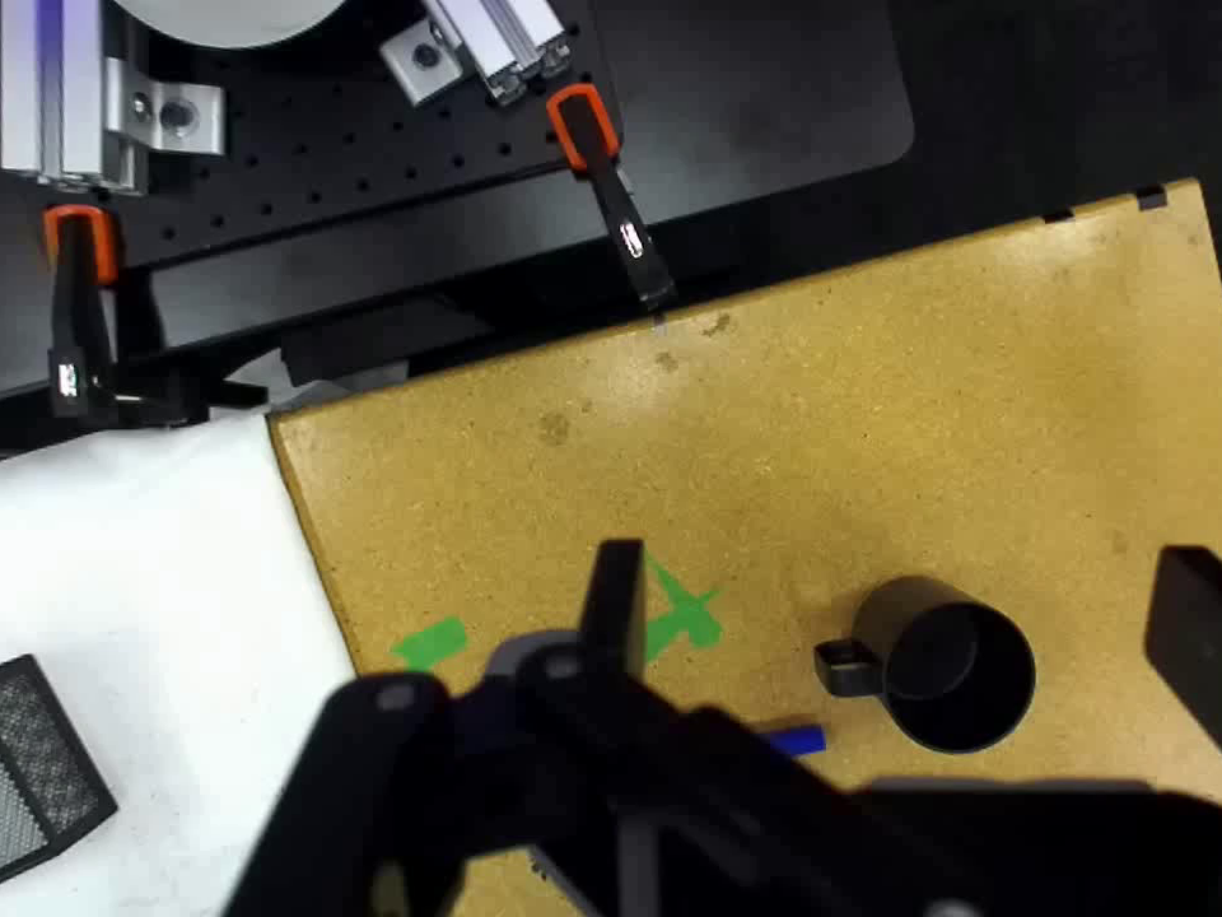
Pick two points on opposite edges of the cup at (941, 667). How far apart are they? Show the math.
Real size ≈ 10.8 cm
Edges: (856, 619), (1023, 714)
Size in the image = √((1023 − 856)² + (714 − 619)²) = 192 px
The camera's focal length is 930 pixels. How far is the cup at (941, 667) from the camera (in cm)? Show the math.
Depth = focal length × real size / size in the image = 930 × 10.8 / 192 = 52.3 cm
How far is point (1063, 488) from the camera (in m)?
0.597
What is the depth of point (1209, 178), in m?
1.324
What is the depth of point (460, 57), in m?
0.492
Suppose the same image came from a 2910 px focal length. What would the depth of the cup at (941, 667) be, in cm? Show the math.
Depth = focal length × real size / size in the image = 2910 × 10.8 / 192 = 163.7 cm
